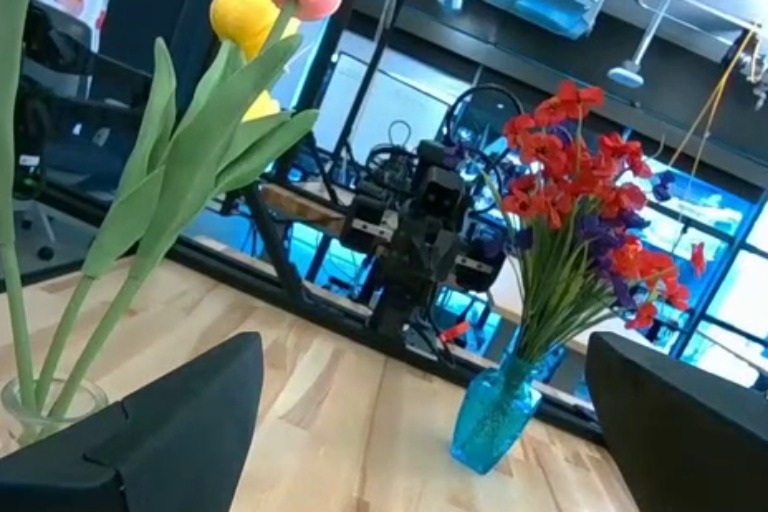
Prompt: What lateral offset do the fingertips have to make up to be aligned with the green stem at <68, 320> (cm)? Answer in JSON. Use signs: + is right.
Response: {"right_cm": -13.9}

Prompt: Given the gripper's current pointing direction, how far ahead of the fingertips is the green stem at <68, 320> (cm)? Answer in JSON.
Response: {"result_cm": 9.8}

